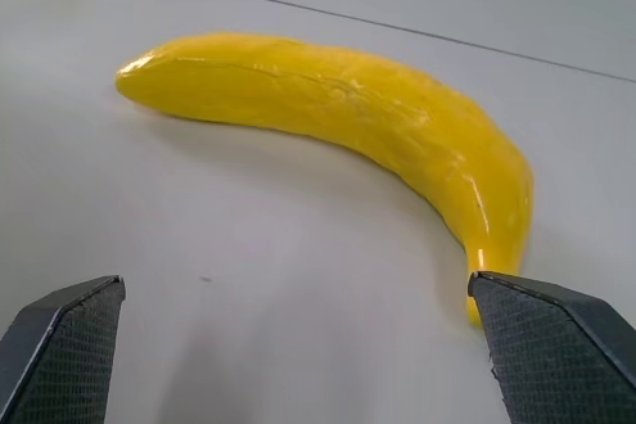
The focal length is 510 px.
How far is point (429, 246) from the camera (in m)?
0.154
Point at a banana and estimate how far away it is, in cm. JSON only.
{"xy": [360, 109], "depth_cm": 16.1}
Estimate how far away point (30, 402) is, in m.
0.061
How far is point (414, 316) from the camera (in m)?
0.137
